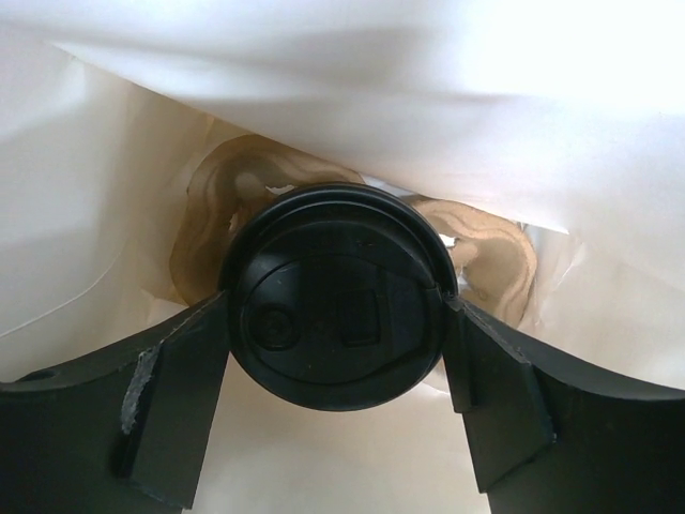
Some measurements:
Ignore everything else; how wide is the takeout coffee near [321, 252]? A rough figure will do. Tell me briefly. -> Probably around 78 mm.
